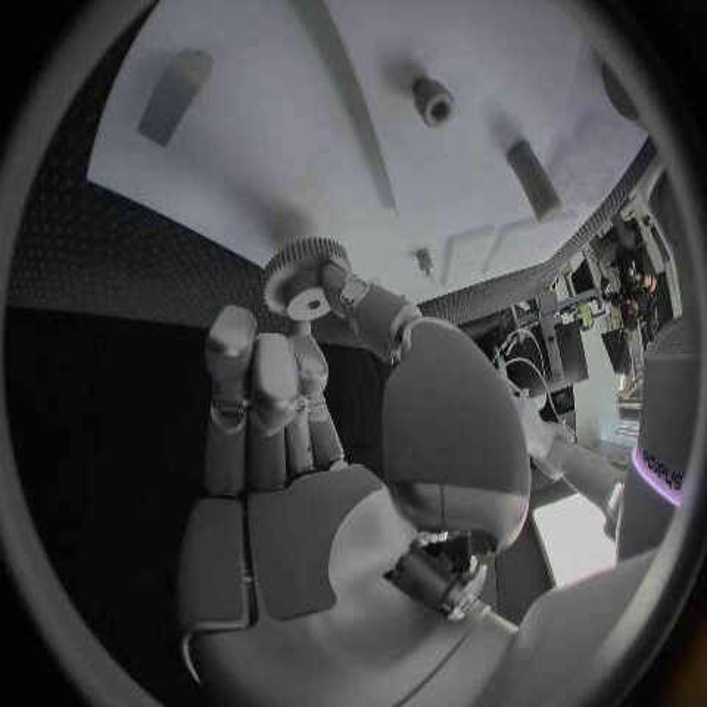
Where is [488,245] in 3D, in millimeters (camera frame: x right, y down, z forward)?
(152, -93, 171)

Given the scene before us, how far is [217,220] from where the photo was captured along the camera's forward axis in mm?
95

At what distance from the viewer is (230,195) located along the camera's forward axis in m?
0.085

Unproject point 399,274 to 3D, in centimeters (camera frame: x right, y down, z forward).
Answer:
(6.2, -7.4, 22.4)

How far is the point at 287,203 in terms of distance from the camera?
0.342 ft

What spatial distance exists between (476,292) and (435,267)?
0.204m

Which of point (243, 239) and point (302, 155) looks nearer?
point (302, 155)

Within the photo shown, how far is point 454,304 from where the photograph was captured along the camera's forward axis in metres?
0.401

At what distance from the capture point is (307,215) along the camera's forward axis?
0.384ft

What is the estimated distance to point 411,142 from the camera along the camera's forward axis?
2.78 inches

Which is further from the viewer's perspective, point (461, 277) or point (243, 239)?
point (461, 277)

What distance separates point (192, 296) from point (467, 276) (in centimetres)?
34.4

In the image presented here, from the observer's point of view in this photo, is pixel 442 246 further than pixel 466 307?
No

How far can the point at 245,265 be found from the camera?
146 millimetres

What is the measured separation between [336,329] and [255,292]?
0.198 metres

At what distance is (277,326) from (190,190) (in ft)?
0.701

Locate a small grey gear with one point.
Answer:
[305,279]

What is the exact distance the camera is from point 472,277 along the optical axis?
0.261 m
